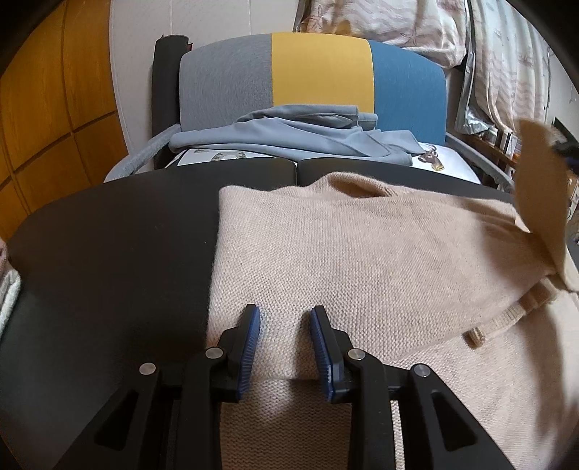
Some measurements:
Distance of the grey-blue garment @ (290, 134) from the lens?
567mm.
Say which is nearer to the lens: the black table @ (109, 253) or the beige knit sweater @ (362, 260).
The beige knit sweater.
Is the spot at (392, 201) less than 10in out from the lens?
Yes.
